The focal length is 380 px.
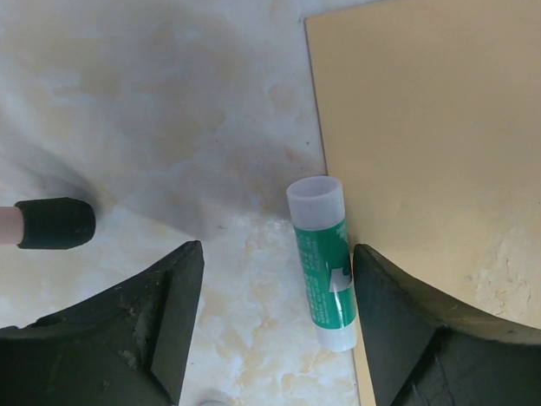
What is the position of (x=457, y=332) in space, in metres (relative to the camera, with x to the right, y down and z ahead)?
(0.032, 0.022, 0.063)

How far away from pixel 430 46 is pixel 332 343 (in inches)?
4.58

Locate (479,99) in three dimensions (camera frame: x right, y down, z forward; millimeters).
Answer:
(70, -35, 124)

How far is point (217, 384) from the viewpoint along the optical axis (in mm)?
200

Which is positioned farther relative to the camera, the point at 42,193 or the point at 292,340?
the point at 292,340

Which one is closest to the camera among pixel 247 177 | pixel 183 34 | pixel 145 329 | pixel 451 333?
pixel 451 333

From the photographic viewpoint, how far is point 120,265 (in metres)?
0.168

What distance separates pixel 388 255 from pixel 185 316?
3.33 inches

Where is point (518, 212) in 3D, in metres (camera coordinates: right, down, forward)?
(0.094, 0.004, 0.140)

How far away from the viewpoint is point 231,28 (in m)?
0.121

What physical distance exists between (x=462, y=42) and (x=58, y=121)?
14.3 cm

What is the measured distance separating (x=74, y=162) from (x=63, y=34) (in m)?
0.046

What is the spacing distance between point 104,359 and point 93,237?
107 mm

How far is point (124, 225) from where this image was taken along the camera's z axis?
0.519 feet

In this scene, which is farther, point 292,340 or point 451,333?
point 292,340

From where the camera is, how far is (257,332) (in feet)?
0.593

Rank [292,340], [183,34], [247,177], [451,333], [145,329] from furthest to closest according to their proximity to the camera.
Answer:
[292,340]
[247,177]
[183,34]
[145,329]
[451,333]

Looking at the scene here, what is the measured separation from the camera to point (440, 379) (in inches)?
2.65

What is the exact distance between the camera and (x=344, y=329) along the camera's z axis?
0.150m

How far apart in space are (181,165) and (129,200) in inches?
1.12

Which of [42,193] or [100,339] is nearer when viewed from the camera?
[100,339]

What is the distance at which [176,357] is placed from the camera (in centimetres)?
11.2

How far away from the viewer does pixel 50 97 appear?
0.135m
